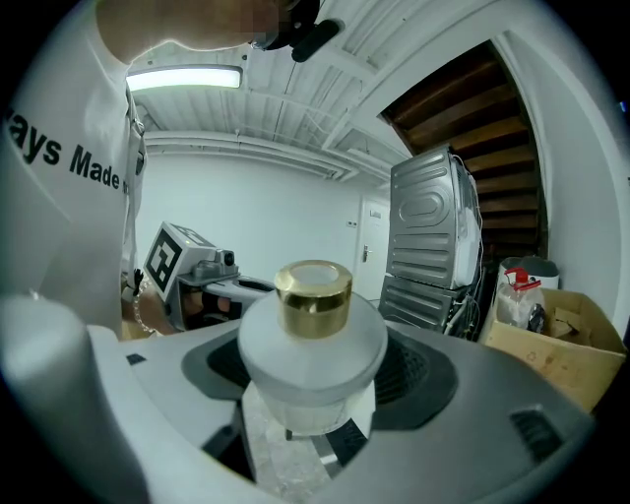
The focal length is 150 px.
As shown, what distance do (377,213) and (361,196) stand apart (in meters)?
0.50

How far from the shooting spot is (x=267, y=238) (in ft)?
7.11

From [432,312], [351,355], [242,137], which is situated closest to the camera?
[351,355]

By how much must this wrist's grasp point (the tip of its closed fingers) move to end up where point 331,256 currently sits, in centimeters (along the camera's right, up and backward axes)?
(27.4, -6.9, -246.7)

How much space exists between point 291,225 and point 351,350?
2301 millimetres

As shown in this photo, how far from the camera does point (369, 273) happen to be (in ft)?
9.57

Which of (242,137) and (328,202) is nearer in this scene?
(242,137)

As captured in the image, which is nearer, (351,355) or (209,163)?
(351,355)

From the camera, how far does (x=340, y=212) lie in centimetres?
259.3

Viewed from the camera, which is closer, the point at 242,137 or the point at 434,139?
the point at 434,139

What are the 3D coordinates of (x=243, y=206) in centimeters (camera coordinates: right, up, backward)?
(-106.0, 63.4, -201.3)

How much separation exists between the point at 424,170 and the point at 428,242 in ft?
1.53

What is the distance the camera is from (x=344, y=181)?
8.493 feet

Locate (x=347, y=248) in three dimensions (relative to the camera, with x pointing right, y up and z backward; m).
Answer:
(0.589, 0.016, -2.691)

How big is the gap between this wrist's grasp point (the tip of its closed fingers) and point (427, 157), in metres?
1.15

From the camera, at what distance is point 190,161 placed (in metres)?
1.66

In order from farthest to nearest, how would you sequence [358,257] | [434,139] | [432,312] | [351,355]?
1. [358,257]
2. [434,139]
3. [432,312]
4. [351,355]

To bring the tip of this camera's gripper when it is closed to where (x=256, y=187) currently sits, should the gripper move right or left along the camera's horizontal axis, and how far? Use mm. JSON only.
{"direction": "left", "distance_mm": 887}

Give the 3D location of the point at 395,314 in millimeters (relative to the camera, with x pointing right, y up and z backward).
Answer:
(551, -453, -915)

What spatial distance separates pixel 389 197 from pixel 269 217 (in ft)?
8.47

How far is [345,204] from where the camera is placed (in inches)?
103.13

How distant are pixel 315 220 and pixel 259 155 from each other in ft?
4.39

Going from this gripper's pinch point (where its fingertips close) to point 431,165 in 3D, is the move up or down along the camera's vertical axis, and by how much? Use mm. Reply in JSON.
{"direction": "up", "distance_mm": 572}

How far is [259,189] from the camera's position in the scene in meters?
2.08

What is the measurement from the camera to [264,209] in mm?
2125

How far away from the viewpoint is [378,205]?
9.552ft

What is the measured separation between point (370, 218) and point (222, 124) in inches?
116.76
